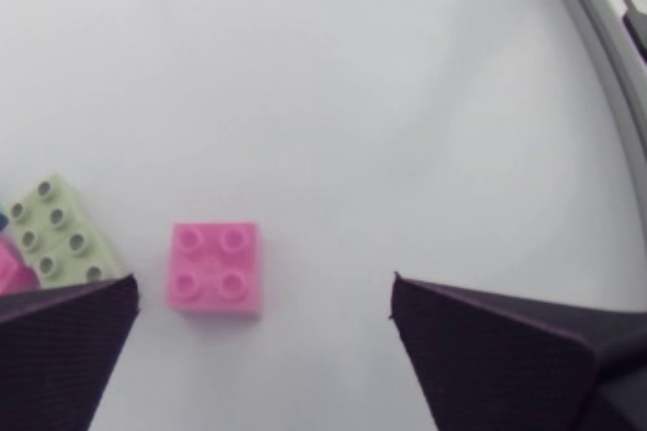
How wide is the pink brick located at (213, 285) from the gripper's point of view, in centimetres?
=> 3.2 cm.
